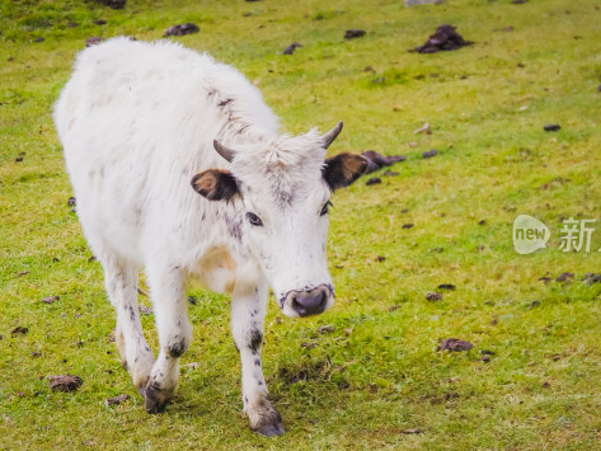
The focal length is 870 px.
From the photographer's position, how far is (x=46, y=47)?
21.2m

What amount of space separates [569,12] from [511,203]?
38.0 feet

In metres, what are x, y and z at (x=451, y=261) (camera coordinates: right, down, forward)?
(1.95, 0.46, 11.22)

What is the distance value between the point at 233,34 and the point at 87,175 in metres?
14.4

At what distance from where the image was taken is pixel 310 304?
20.7 feet

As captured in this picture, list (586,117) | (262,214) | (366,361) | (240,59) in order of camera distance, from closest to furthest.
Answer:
(262,214), (366,361), (586,117), (240,59)

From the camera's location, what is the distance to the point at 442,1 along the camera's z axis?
24.3m

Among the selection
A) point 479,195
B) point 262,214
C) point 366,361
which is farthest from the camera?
point 479,195

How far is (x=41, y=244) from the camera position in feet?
39.7

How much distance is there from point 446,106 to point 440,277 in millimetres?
7062

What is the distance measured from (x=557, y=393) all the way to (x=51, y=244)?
7.24 m

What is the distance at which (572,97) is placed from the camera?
16866mm

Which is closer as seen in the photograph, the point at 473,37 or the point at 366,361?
the point at 366,361

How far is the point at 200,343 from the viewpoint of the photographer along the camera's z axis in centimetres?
942

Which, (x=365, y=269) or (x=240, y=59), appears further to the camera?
(x=240, y=59)

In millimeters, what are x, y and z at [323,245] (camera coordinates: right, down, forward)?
(178, 159, 6776)

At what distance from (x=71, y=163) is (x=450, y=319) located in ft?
14.6

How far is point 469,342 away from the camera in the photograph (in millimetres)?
9129

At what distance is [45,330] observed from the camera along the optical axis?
381 inches

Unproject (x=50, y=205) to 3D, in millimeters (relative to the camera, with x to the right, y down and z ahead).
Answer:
(-3904, -317, 13463)

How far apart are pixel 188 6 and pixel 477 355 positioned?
1799 cm

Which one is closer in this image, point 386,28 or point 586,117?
point 586,117

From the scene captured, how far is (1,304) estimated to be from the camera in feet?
33.7
